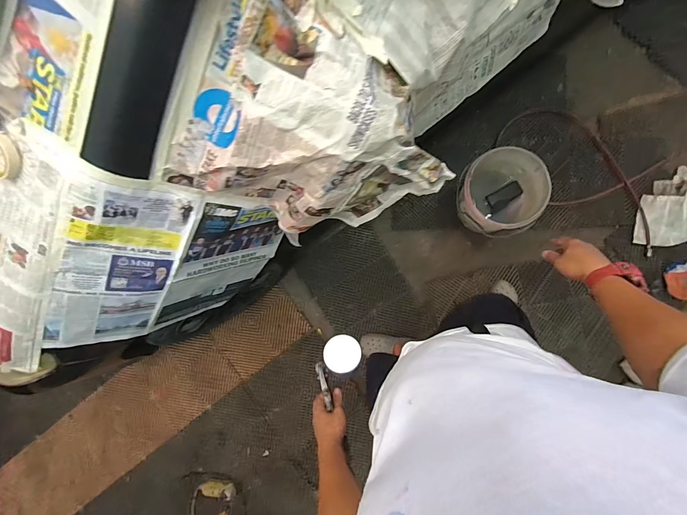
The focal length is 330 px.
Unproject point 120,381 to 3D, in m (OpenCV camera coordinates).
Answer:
(-1.069, 0.595, 1.635)

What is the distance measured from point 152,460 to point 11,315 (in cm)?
117.7

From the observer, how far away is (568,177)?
4.719 feet

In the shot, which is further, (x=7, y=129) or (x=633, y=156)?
(x=633, y=156)

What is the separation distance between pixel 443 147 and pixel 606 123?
2.402 feet

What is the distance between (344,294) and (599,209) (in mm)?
1195

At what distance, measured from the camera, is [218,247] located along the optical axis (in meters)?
0.839

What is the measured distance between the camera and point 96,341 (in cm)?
87.9

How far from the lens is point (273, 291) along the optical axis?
4.997ft

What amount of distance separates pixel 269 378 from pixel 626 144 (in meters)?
1.922

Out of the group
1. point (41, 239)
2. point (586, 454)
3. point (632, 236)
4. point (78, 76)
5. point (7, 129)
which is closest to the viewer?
point (586, 454)

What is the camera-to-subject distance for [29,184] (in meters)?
0.618

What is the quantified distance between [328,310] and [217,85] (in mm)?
1156

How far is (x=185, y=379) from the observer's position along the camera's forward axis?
1564 millimetres

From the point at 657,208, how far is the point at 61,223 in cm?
197.9

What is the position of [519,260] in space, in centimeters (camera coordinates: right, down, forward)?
(78.9, 1.5, 144.5)

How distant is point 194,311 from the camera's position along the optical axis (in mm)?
1060

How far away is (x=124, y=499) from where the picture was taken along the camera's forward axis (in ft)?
5.161

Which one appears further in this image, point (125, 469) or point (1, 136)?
point (125, 469)

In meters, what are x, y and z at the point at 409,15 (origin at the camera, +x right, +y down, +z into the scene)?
(0.117, -0.425, 0.578)

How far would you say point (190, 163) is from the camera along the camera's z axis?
608 millimetres

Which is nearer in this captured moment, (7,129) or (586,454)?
(586,454)

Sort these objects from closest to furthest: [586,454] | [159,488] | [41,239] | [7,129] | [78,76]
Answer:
[586,454], [78,76], [7,129], [41,239], [159,488]
